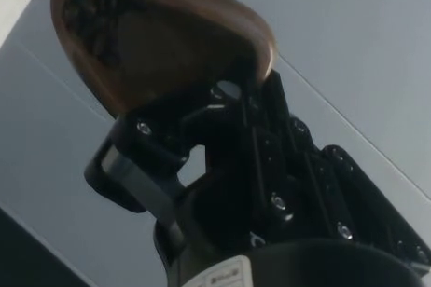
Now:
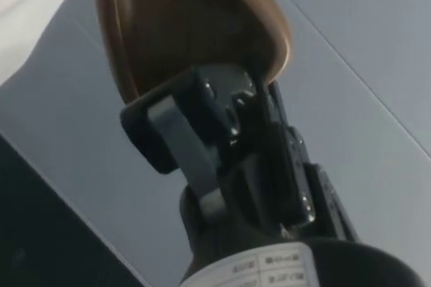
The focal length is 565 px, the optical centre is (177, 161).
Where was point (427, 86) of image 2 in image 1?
[378, 91]
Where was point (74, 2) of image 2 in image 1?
[24, 33]
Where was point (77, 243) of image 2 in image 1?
[47, 276]
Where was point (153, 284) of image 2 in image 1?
out of view
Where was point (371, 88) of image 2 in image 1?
[324, 97]
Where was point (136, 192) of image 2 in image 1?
[103, 219]
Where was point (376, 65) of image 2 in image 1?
[327, 75]
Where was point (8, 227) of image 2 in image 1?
out of view
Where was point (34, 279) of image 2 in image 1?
out of view
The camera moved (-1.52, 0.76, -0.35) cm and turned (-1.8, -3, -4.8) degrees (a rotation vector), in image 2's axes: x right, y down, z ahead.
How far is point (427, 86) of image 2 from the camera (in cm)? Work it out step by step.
In image 1: (378, 91)
Lens distortion: small
With the camera's turn undone = (378, 91) rotated by (1.8, 3, 4.8) degrees = (419, 90)
Parallax in x = 419 - 427 = -8 px, too small to triangulate
Estimated depth ~ 108.5 cm
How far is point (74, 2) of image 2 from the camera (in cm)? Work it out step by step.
In image 1: (24, 33)
Lens distortion: small
With the camera's turn undone = (24, 33) rotated by (1.8, 3, 4.8) degrees = (66, 5)
Parallax in x = 66 - 74 = -8 px, too small to triangulate
Estimated depth ~ 126.1 cm
